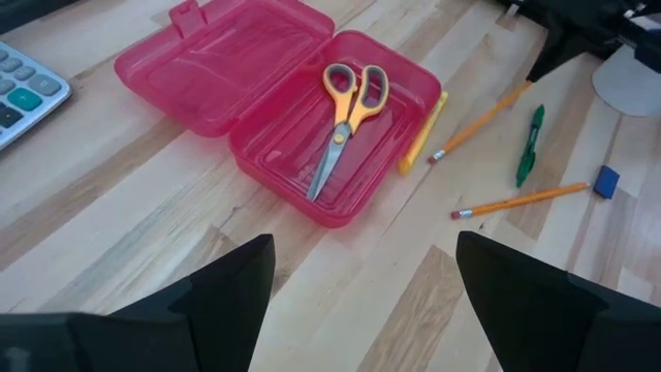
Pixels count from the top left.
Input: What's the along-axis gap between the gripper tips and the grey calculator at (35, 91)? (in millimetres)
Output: That'd be 226 millimetres.
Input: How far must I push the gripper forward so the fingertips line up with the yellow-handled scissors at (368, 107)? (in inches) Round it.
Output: About 11 inches.
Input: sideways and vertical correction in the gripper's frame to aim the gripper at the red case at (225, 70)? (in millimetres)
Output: Shift 132 millimetres left and 53 millimetres up.
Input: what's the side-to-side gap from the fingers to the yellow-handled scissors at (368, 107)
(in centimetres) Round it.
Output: Should be 3 centimetres right.
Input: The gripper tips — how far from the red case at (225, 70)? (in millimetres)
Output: About 330 millimetres from the red case at (225, 70).
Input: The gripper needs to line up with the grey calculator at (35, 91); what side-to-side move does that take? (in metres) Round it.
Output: Best guess: 0.29 metres left.
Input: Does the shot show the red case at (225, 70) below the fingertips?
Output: No.
